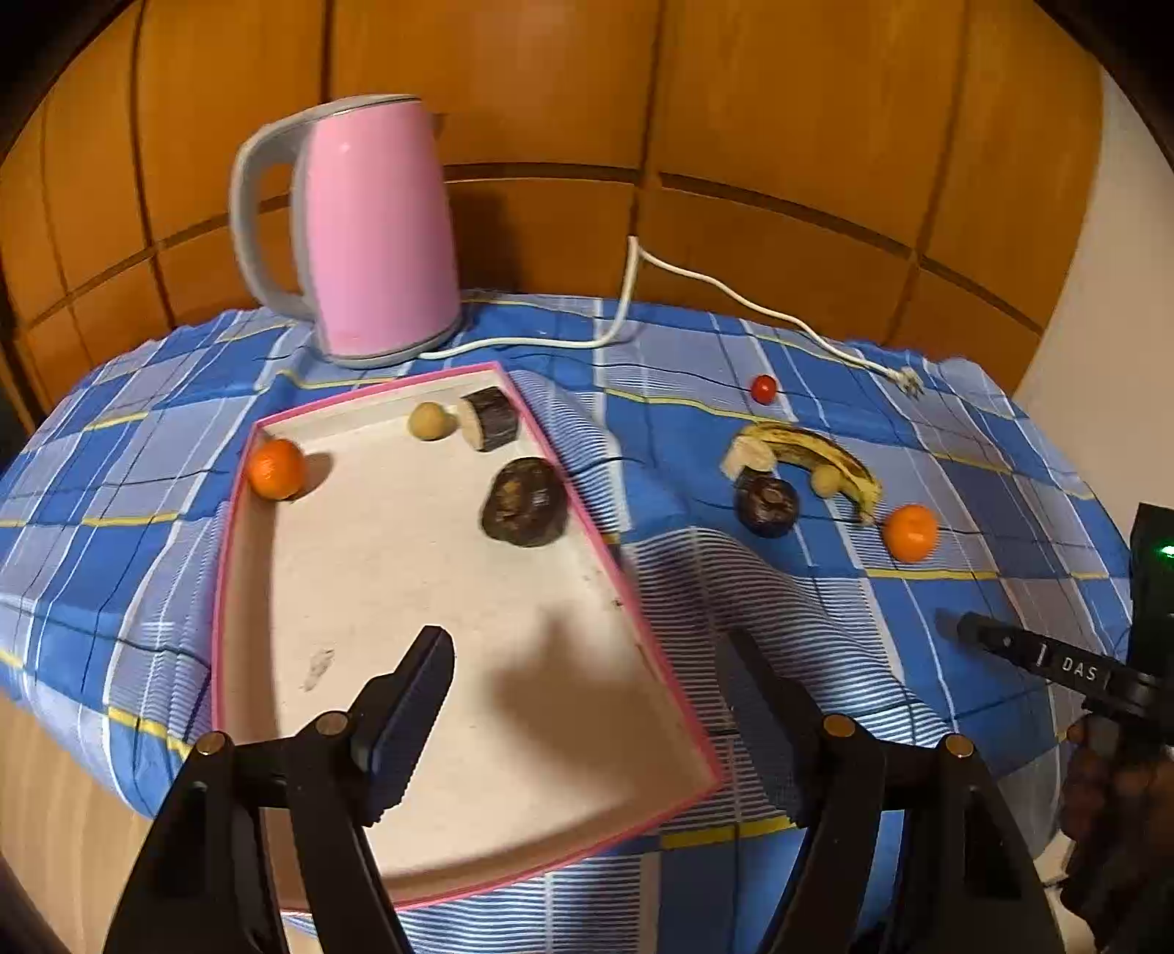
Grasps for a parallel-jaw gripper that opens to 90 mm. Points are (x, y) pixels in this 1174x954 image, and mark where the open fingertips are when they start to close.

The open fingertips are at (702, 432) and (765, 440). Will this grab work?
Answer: No

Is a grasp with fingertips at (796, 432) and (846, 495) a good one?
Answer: No

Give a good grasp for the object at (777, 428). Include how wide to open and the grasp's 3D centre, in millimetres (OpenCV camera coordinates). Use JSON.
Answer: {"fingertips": [[712, 464], [779, 472]], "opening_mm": 52, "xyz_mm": [113, -29, 296]}

